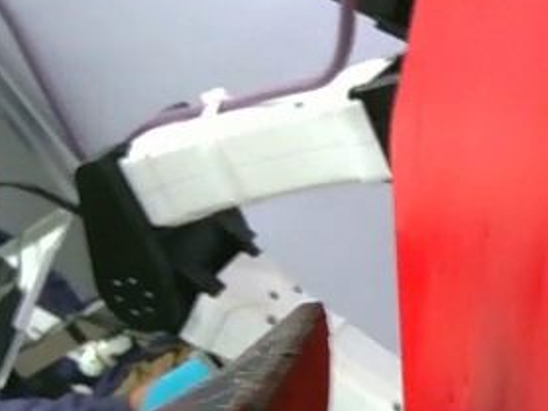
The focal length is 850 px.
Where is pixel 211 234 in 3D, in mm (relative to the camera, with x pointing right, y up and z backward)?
(-37, -19, -580)

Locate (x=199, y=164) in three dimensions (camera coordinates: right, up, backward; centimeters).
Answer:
(-4.0, 2.4, -51.9)

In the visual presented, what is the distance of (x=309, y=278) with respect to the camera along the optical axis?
2.949 ft

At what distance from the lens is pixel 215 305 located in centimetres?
56.3

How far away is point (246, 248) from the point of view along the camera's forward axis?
1.959 ft

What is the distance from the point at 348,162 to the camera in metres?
0.457

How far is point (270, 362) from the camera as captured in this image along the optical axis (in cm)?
11.5

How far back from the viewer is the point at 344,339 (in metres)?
0.574

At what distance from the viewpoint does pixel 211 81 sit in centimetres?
83.7

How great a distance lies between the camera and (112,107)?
0.864 m

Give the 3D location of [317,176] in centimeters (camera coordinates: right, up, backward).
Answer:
(2.6, 1.6, -47.6)

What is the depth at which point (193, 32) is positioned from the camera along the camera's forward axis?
82.5cm
